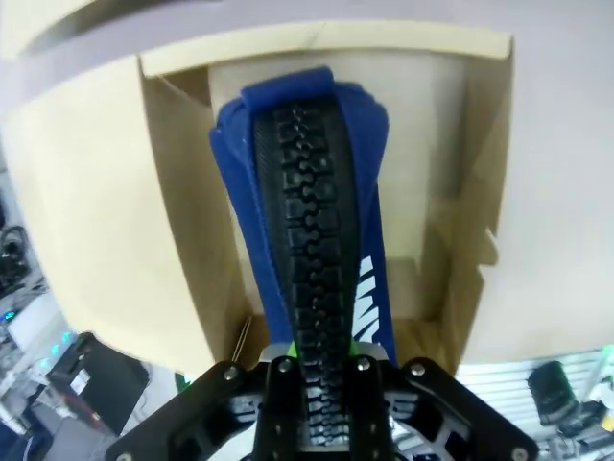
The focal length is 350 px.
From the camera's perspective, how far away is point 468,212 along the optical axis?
22.2cm

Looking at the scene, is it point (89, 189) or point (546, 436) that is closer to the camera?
point (89, 189)

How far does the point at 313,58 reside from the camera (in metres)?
0.214

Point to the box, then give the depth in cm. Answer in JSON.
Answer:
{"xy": [174, 241], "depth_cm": 19.9}

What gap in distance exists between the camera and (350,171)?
0.316 ft

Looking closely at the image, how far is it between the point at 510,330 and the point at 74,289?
0.432 metres

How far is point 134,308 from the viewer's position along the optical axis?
24.6cm

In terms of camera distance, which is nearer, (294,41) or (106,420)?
(294,41)

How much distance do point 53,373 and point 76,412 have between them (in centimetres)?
27.3

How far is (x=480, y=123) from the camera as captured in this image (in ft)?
0.615

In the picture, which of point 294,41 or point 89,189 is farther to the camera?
point 89,189

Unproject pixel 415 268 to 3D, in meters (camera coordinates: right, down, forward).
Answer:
(0.092, 0.027, 0.282)

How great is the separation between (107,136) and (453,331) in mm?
277

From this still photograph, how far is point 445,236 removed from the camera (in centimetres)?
26.4

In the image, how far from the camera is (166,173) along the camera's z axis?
188mm

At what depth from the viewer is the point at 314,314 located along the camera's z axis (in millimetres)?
98

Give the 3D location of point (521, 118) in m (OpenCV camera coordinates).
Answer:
(0.159, -0.087, 0.212)

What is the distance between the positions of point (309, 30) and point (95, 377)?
6.423ft
